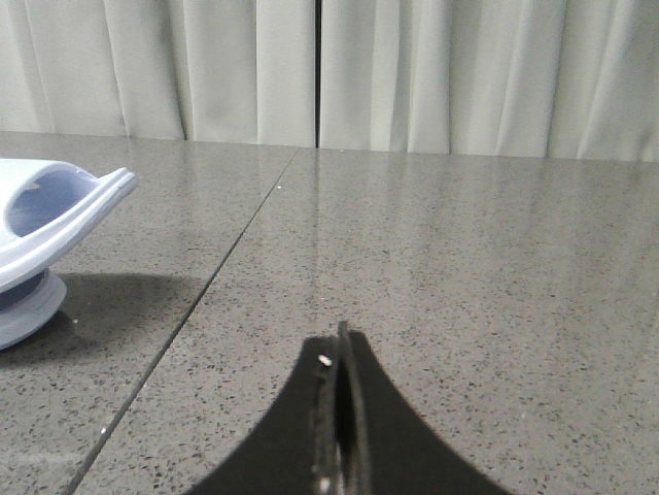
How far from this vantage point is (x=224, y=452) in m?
0.218

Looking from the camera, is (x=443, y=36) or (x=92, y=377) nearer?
(x=92, y=377)

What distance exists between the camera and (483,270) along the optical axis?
38.6cm

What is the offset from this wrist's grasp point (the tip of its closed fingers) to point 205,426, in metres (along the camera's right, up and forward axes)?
(-0.058, -0.054, 0.114)

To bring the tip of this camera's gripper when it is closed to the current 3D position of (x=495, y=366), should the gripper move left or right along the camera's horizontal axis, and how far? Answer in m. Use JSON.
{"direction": "right", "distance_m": 0.089}

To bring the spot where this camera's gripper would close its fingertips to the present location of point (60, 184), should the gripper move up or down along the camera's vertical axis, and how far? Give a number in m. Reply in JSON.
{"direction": "up", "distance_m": 0.062}

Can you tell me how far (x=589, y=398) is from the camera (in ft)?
0.834

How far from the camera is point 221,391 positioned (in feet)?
0.829

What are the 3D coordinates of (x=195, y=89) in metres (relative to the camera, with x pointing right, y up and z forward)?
(-0.195, 0.217, 0.756)

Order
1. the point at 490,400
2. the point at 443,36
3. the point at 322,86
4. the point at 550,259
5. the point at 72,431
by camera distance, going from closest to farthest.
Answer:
the point at 72,431, the point at 490,400, the point at 550,259, the point at 443,36, the point at 322,86

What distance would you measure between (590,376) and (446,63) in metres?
0.519

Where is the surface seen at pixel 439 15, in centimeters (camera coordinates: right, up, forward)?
(14.6, 28.4, 66.1)

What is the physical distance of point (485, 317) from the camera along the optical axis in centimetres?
32.3

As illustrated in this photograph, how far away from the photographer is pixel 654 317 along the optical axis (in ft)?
1.080

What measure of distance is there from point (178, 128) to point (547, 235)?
1.841 ft

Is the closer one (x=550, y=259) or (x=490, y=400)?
(x=490, y=400)

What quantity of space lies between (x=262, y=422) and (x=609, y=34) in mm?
746

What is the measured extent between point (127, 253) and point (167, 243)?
0.103 ft

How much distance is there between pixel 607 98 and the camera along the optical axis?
0.687 m

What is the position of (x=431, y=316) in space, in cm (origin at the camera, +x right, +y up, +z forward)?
(6.7, -5.1, 32.2)

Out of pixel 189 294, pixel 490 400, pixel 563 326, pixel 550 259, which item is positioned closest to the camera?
pixel 490 400

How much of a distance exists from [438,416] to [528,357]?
0.254ft

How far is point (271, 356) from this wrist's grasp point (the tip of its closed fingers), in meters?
0.170

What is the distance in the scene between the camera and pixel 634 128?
708 millimetres

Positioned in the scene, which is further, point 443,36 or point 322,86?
point 322,86

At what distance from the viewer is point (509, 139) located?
71.8 centimetres

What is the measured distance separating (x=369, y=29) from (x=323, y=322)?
510 mm
